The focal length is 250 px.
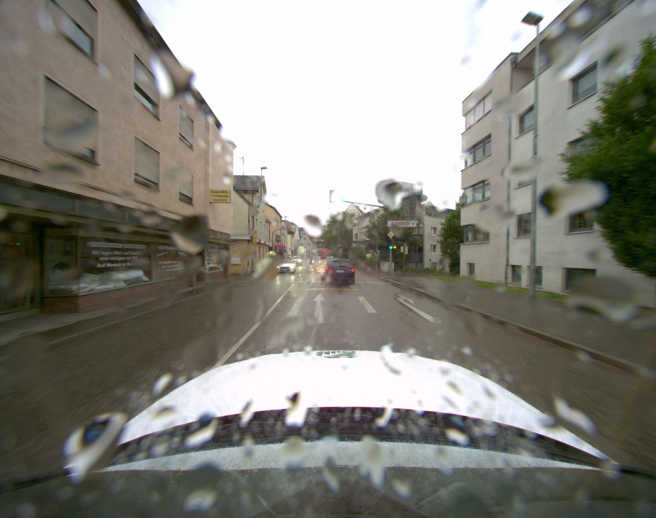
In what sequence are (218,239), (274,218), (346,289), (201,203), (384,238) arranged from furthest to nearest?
(274,218) → (384,238) → (218,239) → (201,203) → (346,289)

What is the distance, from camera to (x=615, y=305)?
314 inches

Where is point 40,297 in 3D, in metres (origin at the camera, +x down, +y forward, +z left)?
(1.00, 6.21, 7.39)

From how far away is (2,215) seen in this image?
15.1 feet

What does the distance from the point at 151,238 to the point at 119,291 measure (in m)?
2.43

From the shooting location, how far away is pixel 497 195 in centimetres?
1587

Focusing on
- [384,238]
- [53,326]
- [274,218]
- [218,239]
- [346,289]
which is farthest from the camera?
[274,218]

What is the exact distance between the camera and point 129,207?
7.73 m

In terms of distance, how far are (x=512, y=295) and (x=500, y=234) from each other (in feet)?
26.3

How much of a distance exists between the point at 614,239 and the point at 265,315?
9.87m

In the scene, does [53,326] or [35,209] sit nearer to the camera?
[35,209]

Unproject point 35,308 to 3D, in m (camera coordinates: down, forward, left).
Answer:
(1.24, 6.09, 7.36)

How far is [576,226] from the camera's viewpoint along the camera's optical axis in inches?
456

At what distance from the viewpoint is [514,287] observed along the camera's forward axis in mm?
13506

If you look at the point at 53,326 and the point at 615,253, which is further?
the point at 615,253

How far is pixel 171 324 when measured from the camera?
19.3ft

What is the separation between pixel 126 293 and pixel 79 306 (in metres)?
1.71

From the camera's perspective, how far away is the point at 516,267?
14.8 meters

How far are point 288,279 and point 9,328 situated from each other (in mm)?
12802

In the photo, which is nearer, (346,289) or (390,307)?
(390,307)

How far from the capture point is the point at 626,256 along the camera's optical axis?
6.69 metres

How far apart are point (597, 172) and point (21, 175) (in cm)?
1404

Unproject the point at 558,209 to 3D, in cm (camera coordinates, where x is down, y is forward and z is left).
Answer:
(-233, 1197, -1099)
